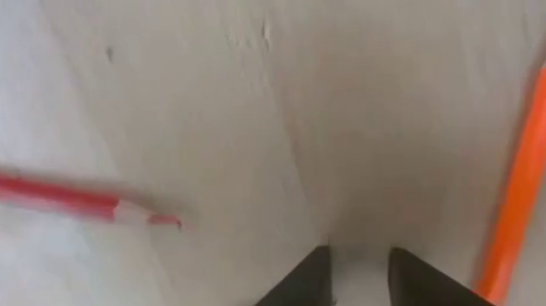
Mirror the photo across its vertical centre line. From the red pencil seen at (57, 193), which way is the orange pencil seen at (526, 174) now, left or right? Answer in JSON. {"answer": "left"}
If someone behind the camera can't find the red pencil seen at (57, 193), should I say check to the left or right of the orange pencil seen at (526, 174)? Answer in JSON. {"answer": "left"}
